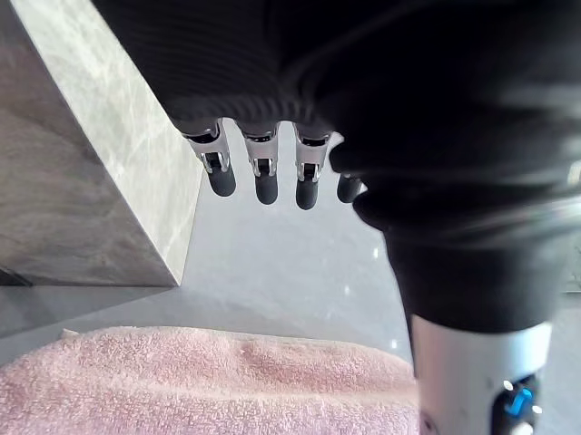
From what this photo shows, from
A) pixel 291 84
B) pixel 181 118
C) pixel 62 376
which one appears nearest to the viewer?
pixel 291 84

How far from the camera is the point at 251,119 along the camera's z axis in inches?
3.32

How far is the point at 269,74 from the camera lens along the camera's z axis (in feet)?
0.204

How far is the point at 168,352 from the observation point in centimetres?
20.8

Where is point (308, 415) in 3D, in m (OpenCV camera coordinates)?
(0.005, 0.126, 0.184)

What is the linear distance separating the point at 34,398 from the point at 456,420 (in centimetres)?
23.7

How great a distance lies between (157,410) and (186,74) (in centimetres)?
19.8

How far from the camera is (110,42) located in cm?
14.4

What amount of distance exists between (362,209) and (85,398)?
0.218 m

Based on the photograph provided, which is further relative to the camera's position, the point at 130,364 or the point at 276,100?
the point at 130,364

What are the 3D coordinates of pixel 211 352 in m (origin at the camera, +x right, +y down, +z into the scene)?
(-0.068, 0.097, 0.212)

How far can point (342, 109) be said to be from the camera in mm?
56

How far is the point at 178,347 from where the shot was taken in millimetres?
211

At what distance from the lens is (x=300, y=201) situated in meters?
0.169

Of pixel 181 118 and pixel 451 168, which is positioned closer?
pixel 451 168

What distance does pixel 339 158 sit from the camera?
6.1 cm

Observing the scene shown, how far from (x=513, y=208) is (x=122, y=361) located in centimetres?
24.4

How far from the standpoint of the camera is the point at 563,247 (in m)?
0.048

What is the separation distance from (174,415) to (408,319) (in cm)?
17.9

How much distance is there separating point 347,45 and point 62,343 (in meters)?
0.265

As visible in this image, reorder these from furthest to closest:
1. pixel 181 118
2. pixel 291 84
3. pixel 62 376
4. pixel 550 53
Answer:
pixel 62 376 > pixel 181 118 > pixel 291 84 > pixel 550 53

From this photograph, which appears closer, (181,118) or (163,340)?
(181,118)

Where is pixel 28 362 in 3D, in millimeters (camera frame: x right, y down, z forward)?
(-186, 93, 185)
